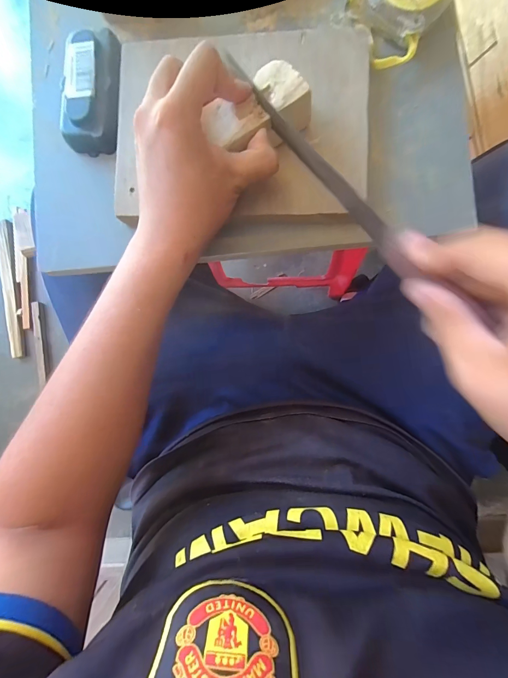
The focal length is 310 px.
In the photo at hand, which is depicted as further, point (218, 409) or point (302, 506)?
point (218, 409)

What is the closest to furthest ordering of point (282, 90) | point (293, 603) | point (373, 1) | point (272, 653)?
point (272, 653)
point (293, 603)
point (282, 90)
point (373, 1)

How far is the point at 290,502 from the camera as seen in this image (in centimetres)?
24.0

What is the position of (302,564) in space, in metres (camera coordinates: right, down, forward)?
(0.030, 0.139, 0.192)

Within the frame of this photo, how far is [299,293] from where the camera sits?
0.74 meters

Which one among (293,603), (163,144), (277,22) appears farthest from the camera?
(277,22)

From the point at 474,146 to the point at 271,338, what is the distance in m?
0.45

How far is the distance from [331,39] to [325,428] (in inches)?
13.37

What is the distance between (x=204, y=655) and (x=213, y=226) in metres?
0.25

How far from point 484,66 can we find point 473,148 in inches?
4.08

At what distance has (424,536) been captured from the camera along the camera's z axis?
226 mm

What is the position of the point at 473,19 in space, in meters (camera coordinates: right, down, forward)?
(0.321, -0.468, 0.457)

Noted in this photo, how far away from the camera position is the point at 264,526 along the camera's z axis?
0.22m

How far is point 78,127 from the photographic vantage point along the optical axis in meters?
0.28

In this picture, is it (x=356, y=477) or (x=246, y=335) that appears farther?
(x=246, y=335)

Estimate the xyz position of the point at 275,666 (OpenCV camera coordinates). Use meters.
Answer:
(0.009, 0.146, 0.139)

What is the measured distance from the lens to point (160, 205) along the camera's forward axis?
218 mm

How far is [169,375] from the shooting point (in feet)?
1.12

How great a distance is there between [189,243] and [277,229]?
88 mm

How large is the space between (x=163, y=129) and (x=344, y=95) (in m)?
0.16

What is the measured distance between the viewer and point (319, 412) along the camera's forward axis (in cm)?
31.8

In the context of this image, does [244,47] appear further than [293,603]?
Yes

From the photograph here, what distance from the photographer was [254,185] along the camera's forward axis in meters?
0.26
